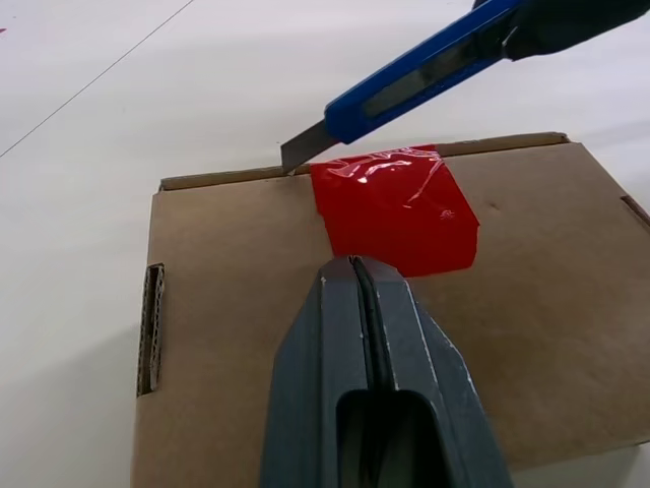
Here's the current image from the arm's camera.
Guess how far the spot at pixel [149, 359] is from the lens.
3.7 inches from the camera.
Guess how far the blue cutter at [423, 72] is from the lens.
4.4 inches from the camera.
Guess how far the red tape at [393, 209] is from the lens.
4.6 inches from the camera.
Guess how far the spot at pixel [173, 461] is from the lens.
3.1 inches from the camera.
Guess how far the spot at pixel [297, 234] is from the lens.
4.6 inches from the camera.
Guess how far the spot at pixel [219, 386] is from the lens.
3.5 inches from the camera.
